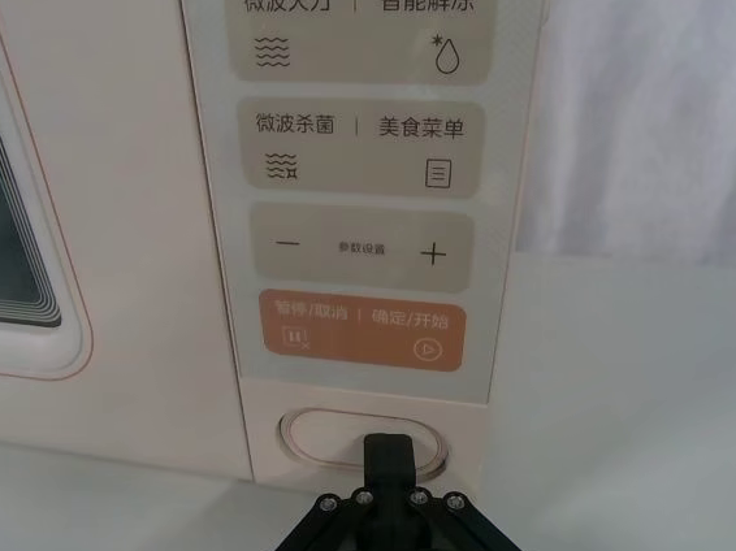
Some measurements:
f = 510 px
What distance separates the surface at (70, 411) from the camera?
18.9 centimeters
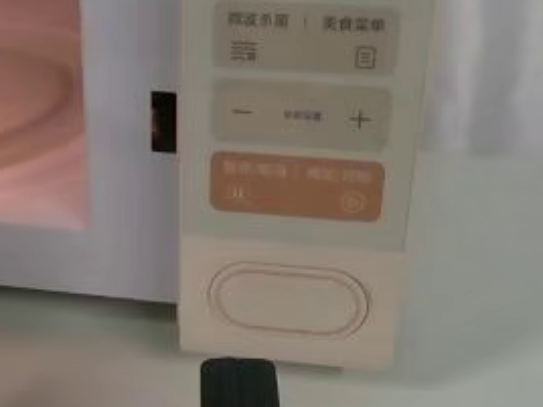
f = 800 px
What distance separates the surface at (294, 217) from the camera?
28.4 centimeters
